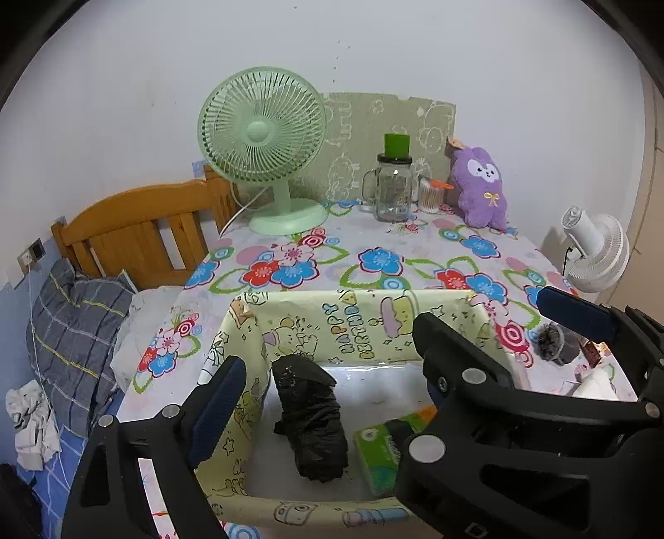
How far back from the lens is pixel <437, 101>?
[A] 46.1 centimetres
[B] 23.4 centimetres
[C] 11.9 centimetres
[A]

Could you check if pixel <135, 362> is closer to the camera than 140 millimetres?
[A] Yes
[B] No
[B]

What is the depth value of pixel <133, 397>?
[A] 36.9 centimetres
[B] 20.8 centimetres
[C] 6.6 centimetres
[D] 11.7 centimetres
[B]

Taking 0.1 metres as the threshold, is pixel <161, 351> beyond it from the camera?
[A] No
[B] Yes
[B]

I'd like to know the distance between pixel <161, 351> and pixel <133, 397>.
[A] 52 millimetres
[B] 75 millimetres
[B]

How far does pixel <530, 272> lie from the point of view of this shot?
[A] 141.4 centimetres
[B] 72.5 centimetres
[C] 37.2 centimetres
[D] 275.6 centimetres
[C]

